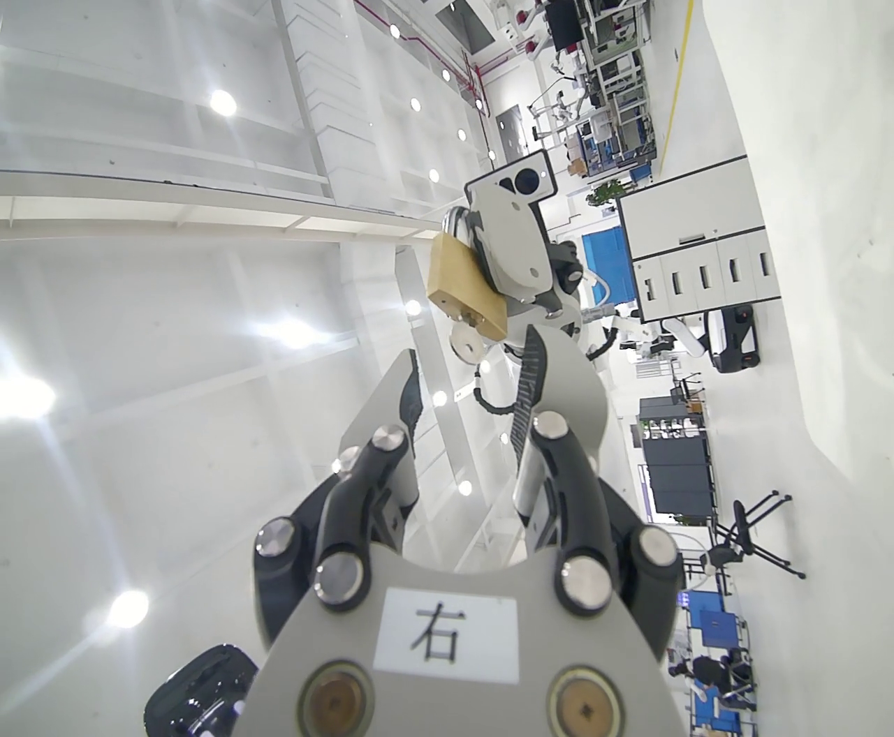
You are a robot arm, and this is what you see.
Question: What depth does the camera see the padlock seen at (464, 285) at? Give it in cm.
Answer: 13.7 cm.

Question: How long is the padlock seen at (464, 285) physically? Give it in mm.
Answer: 48 mm.

